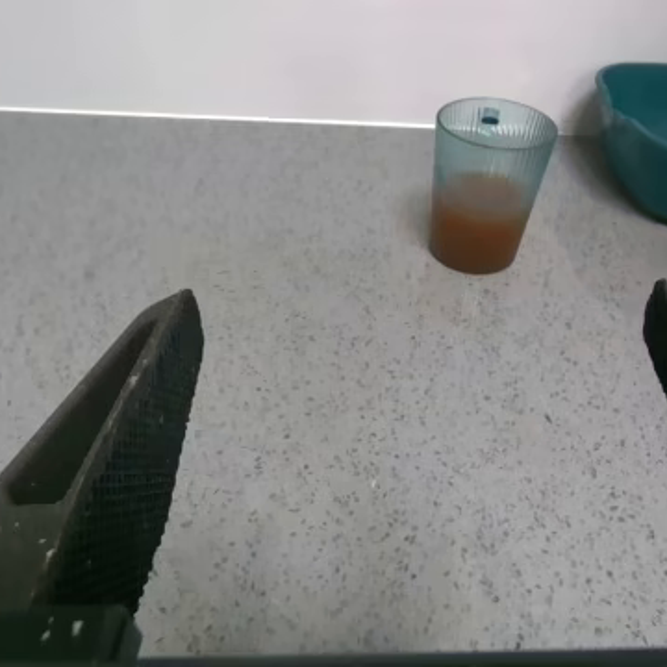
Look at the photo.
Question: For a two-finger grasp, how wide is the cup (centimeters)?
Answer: 7.2 centimetres

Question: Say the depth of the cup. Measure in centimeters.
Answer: 42.7 centimetres

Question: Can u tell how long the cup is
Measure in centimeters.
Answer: 13.0 centimetres

